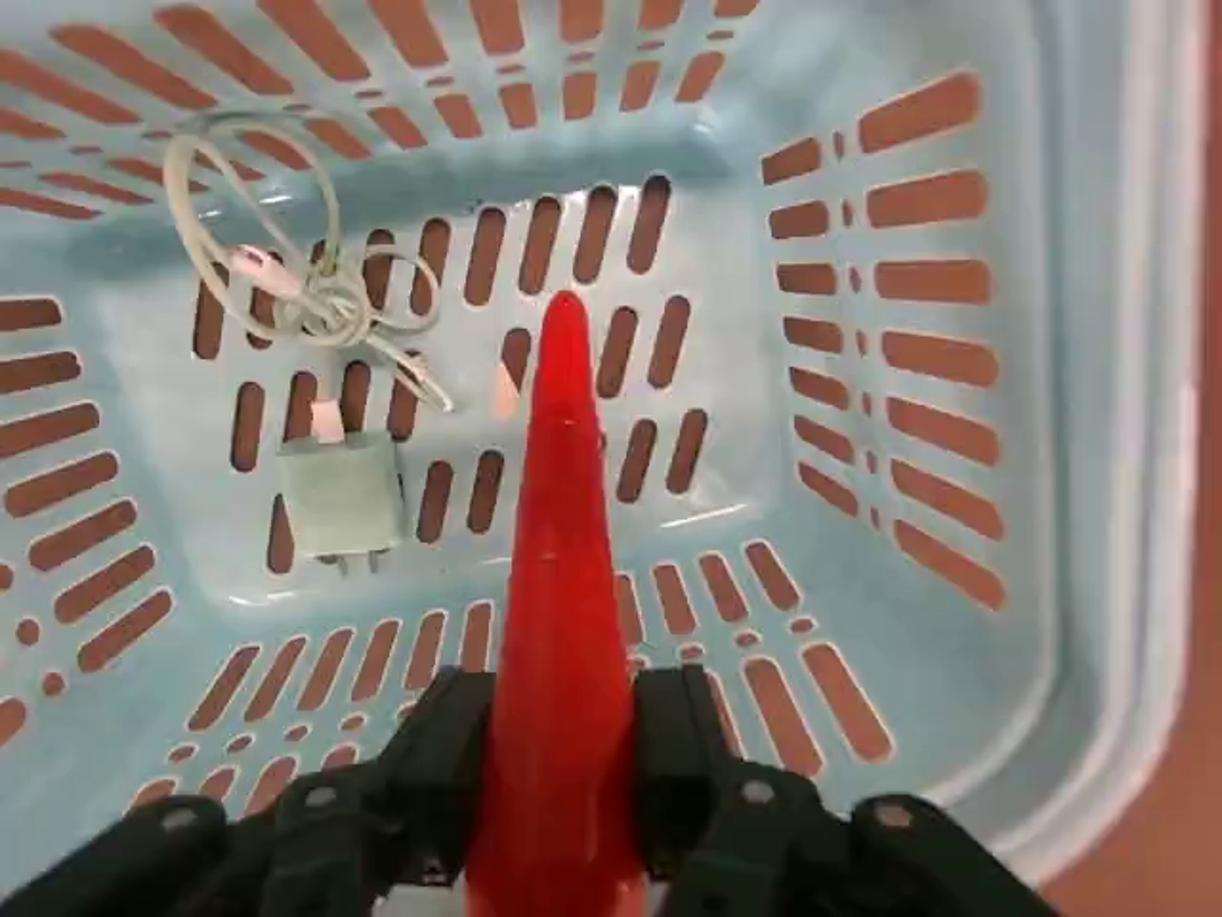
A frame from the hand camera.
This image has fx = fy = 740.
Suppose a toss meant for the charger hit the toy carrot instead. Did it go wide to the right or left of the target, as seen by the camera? right
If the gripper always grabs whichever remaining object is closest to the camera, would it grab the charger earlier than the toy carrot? no
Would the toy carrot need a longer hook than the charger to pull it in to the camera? no
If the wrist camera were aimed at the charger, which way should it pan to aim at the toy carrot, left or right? right
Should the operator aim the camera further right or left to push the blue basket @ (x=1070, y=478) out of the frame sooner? left
